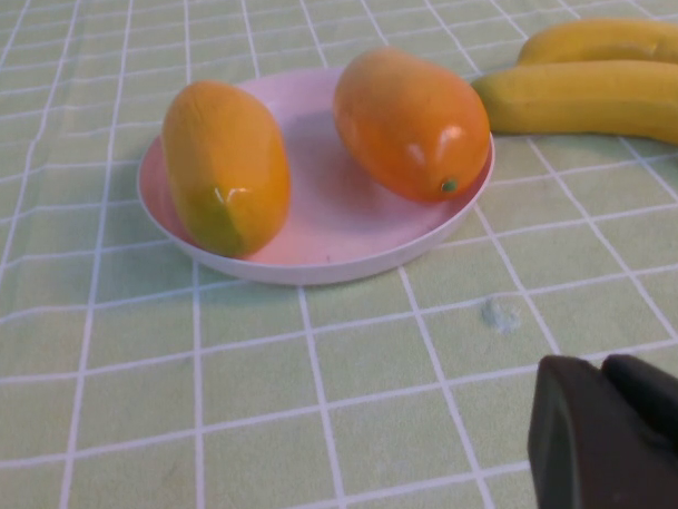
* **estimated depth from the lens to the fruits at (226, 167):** 29.3 cm.
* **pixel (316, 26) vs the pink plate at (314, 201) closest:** The pink plate at (314, 201).
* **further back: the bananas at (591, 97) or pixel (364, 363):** The bananas at (591, 97).
